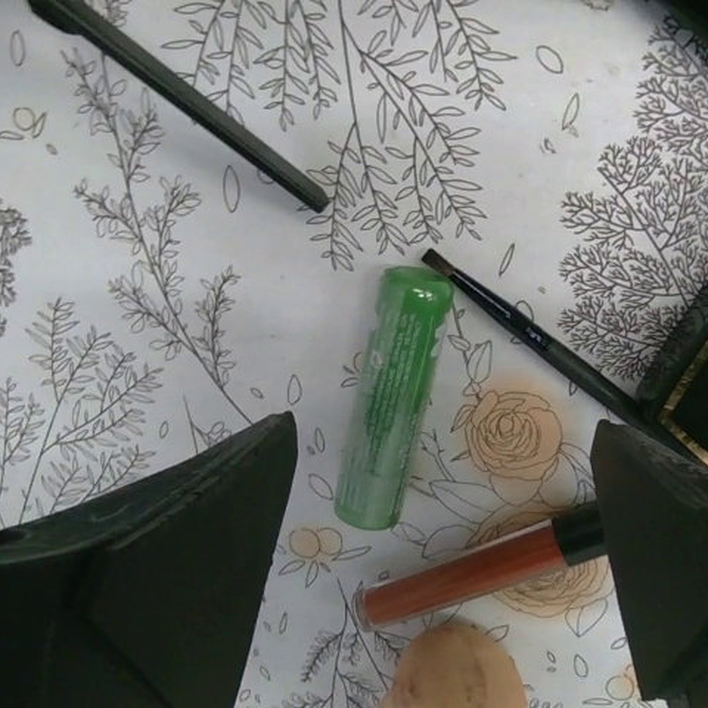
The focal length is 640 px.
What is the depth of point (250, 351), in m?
0.176
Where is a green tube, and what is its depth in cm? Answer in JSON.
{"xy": [416, 294], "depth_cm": 14.6}
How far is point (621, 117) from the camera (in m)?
0.143
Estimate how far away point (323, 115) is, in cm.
15.2
